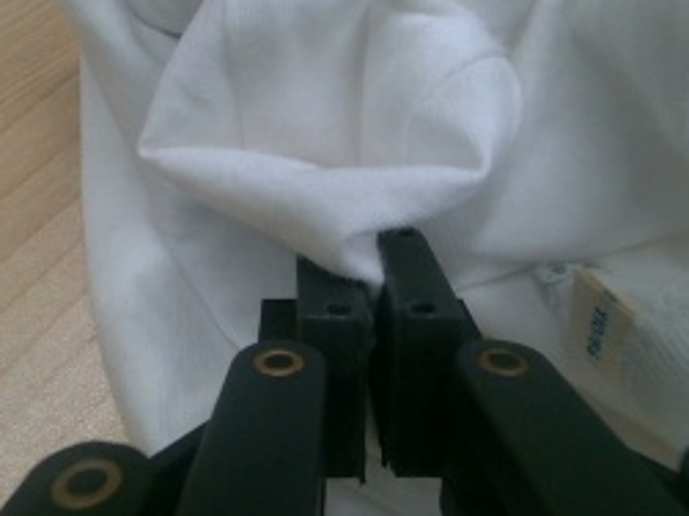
[INFO] distance camera to the small sewn label seen at <597, 327>: 100 mm
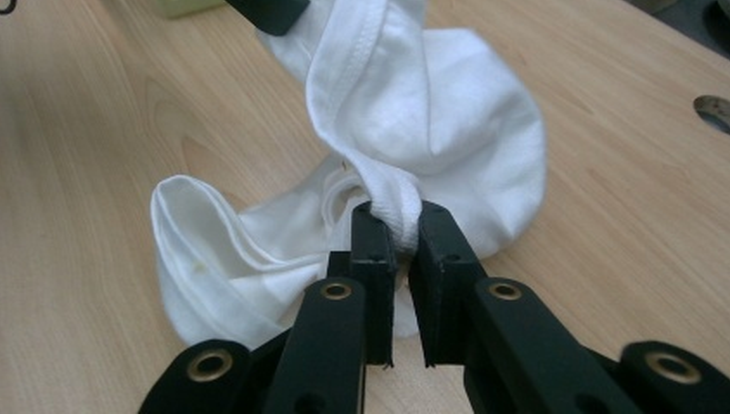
[INFO] distance camera to the cloth seen at <405, 103>: 115 mm
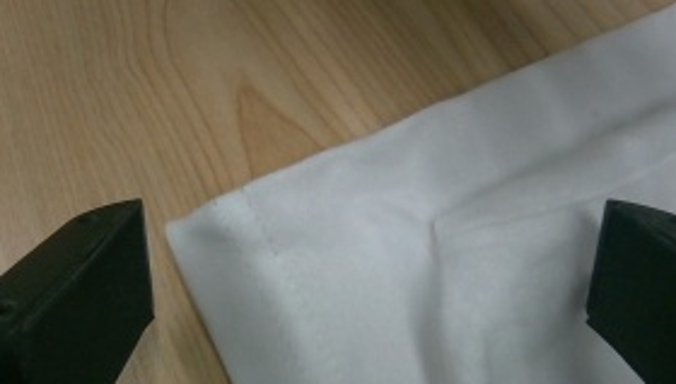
[INFO] distance camera to the cloth seen at <542, 249>: 117 mm
